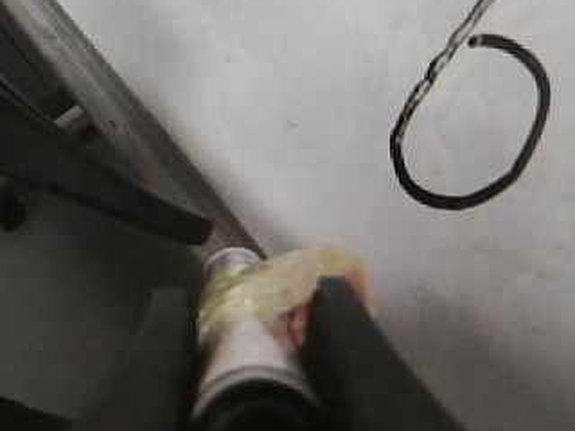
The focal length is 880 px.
By my estimate, the point at (505, 311) is twenty-one centimetres from the camera.
The z-distance from the camera to the point at (530, 214) is twenty centimetres.
For the point at (218, 131) versus the point at (338, 268), closer to the camera is the point at (338, 268).
